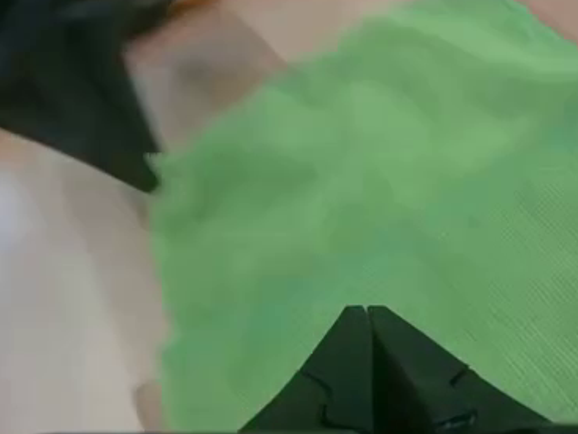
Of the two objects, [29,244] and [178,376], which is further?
[29,244]

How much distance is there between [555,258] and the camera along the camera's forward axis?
167 millimetres

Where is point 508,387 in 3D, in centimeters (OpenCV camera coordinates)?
(6.7, 5.2, 15.1)

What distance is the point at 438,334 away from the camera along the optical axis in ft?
0.55

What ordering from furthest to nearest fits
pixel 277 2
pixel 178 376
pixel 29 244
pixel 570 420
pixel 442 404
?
pixel 277 2, pixel 29 244, pixel 178 376, pixel 570 420, pixel 442 404

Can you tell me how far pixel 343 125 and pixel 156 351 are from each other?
12.6 centimetres

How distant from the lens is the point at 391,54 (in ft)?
0.81

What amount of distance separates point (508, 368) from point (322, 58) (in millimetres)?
174

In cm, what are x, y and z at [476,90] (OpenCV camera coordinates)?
(8.0, -5.4, 21.7)

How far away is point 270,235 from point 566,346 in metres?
0.12

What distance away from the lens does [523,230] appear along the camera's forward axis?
176 millimetres

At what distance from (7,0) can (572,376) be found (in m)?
0.23

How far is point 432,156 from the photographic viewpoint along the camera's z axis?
207 millimetres

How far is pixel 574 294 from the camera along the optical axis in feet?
0.52

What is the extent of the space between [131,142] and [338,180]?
0.09 meters

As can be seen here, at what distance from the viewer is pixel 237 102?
0.27 meters

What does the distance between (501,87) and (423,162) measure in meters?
0.05

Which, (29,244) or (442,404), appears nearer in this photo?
(442,404)

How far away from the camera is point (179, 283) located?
8.59 inches

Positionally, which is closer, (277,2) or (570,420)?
(570,420)

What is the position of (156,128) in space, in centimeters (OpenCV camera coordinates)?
(-7.0, -4.7, 28.0)

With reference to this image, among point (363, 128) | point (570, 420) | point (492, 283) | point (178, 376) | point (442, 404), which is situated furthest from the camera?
point (363, 128)

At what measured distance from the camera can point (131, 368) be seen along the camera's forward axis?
0.670 ft
